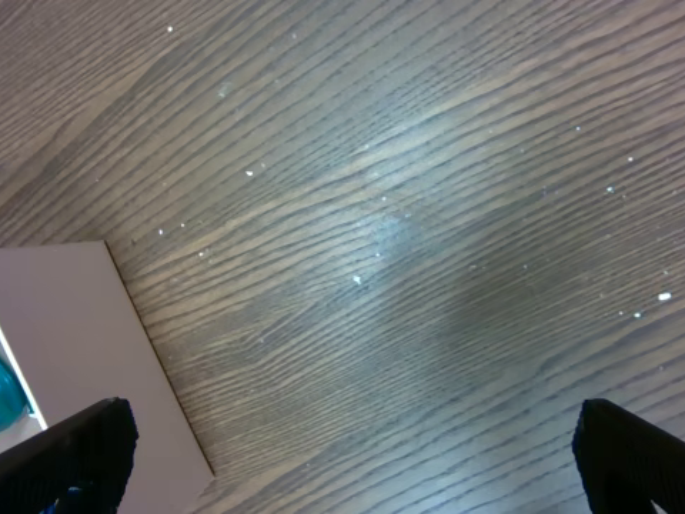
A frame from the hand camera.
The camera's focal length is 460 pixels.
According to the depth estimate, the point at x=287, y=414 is 0.315 m from the camera.
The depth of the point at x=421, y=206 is 0.285 m.
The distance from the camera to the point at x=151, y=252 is 0.324 m.
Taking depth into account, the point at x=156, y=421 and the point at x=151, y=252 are 0.113 m apart.
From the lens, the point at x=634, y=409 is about 0.271 m away.
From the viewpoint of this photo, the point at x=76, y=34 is 0.321 m away.
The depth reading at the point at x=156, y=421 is 0.297 m.
